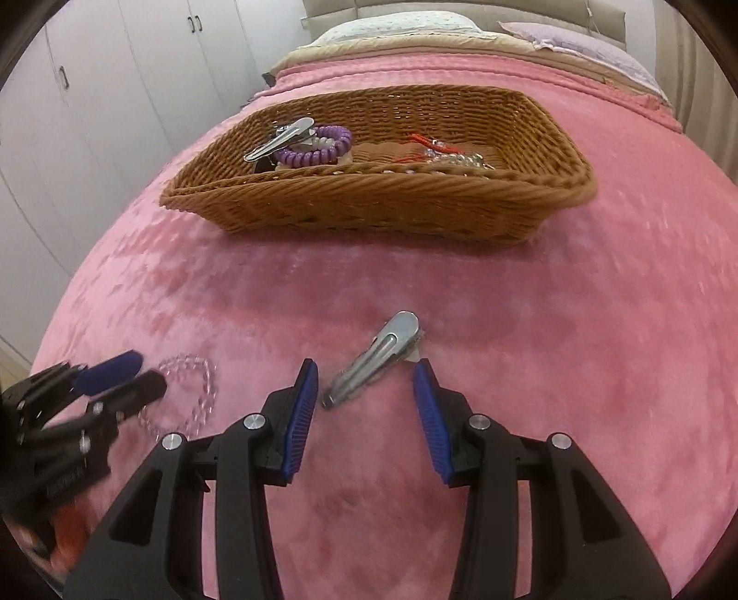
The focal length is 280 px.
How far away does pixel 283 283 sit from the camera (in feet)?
0.541

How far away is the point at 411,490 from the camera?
0.091m

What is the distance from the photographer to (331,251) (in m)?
0.173

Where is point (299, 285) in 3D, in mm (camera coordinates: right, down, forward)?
(-40, -9, 162)

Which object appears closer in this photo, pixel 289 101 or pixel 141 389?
pixel 141 389

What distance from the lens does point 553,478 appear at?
52 millimetres

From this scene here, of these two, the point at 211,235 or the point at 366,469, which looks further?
the point at 211,235

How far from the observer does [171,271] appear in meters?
0.198

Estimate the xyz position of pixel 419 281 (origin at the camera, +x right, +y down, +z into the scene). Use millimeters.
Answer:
(27, -10, 150)

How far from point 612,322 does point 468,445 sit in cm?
11.6

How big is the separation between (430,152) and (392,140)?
79mm

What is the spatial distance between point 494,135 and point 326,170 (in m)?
0.187

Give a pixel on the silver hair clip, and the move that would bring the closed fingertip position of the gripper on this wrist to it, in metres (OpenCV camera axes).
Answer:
(376,357), offset (0.002, -0.011, -0.006)

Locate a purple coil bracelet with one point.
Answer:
(316, 147)

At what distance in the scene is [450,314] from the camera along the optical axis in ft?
0.443

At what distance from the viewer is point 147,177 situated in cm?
88.6

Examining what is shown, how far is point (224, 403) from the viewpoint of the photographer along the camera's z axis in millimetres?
123

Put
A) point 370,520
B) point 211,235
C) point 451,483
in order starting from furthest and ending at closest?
point 211,235 > point 370,520 > point 451,483

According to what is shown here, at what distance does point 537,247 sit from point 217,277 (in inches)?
8.37
